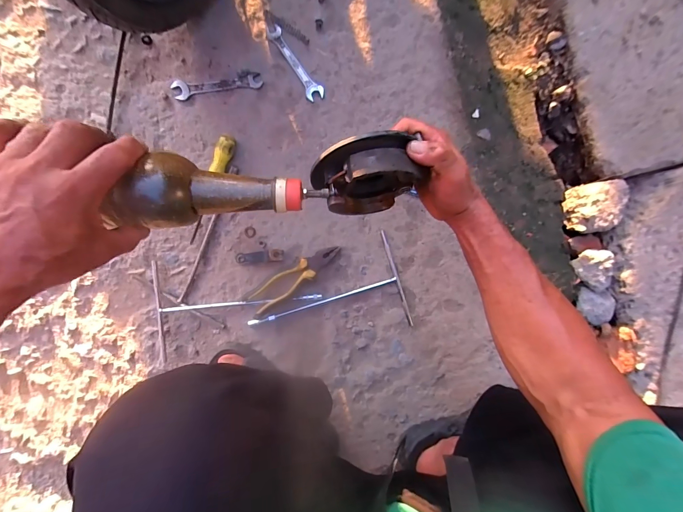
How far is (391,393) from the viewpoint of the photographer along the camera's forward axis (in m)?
0.602

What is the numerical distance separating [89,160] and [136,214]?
5.6 cm

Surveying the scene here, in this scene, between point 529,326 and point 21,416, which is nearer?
point 529,326

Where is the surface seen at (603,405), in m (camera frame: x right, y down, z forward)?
(0.229, 0.131, 0.274)

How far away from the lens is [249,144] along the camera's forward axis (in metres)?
0.575

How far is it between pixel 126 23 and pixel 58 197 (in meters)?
0.393

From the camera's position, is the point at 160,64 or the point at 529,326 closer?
the point at 529,326

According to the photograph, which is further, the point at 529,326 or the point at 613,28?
the point at 613,28

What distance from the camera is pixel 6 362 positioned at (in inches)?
22.77

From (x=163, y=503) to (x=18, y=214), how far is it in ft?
0.721

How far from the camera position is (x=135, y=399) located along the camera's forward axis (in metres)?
0.216

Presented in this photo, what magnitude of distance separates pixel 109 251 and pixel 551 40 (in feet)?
2.699

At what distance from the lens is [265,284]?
1.864 feet

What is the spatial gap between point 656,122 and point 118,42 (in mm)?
1031

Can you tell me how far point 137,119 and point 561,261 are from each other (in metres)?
0.833

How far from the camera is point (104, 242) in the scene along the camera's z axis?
26.4cm

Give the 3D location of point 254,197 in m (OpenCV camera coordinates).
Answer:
(-0.083, -0.055, 0.298)

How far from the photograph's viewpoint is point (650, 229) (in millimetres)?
615

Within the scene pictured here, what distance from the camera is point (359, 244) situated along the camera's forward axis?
0.593 m

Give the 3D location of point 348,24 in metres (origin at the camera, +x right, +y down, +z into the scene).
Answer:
(0.013, -0.432, 0.585)

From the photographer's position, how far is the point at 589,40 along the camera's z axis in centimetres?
61.0
